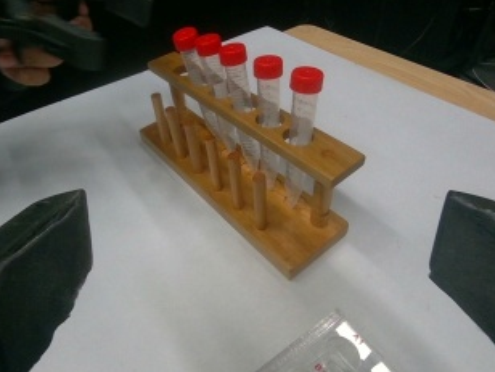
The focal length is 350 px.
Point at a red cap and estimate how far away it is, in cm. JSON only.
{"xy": [306, 74], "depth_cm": 22.2}
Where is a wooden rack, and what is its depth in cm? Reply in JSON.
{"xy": [291, 234], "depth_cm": 27.9}
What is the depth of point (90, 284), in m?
0.277
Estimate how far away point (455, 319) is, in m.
0.235
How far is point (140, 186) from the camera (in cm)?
35.5
